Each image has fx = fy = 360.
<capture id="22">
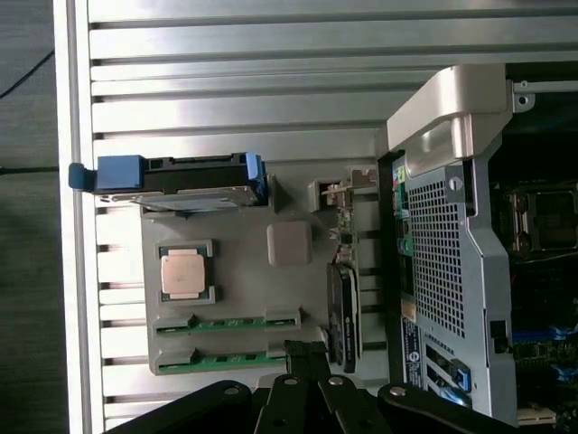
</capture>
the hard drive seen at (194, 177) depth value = 22.6 centimeters
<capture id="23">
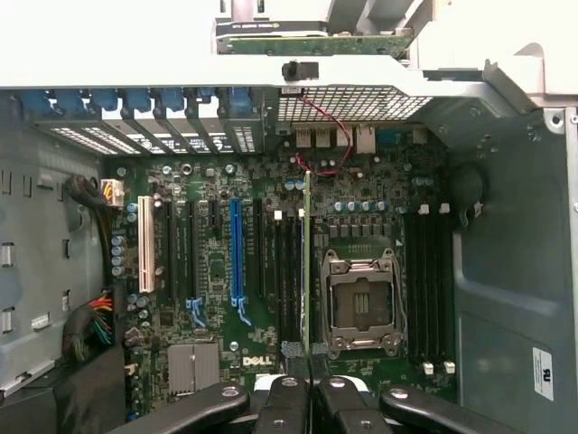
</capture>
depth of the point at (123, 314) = 31.5 centimeters
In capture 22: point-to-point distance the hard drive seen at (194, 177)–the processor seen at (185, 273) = 15.8 centimeters
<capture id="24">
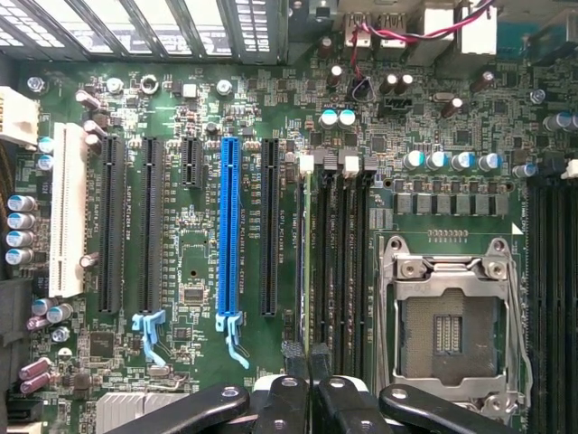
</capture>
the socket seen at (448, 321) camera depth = 18.6 centimeters
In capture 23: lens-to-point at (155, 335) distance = 32.6 centimeters
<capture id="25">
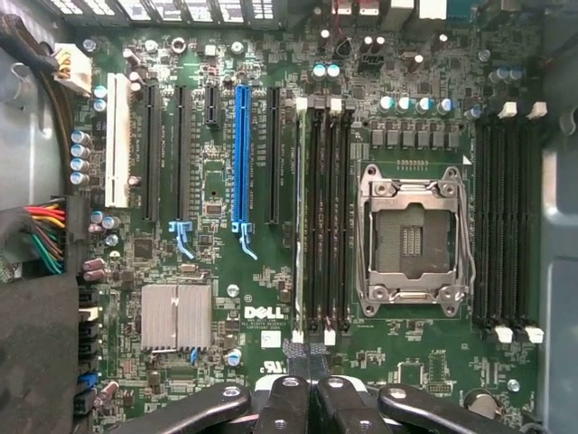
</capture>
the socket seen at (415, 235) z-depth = 24.2 centimeters
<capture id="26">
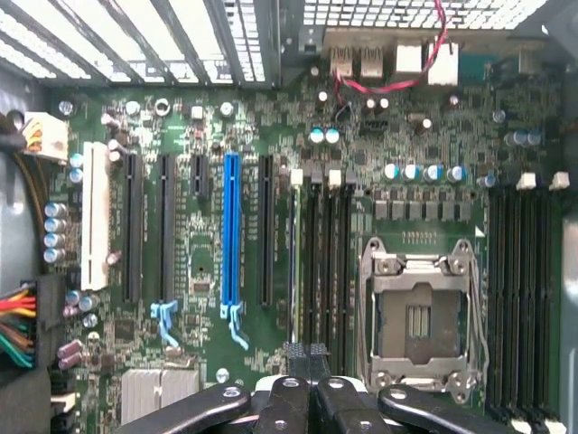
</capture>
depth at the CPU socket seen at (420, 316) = 21.9 centimeters
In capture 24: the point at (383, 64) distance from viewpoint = 19.1 centimeters
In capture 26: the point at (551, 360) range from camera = 22.1 centimeters
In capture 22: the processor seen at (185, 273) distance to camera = 35.5 centimeters
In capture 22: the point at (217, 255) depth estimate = 37.1 centimeters
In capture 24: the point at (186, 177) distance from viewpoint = 18.0 centimeters
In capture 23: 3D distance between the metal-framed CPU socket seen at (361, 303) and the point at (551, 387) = 15.1 centimeters
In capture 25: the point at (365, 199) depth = 24.1 centimeters
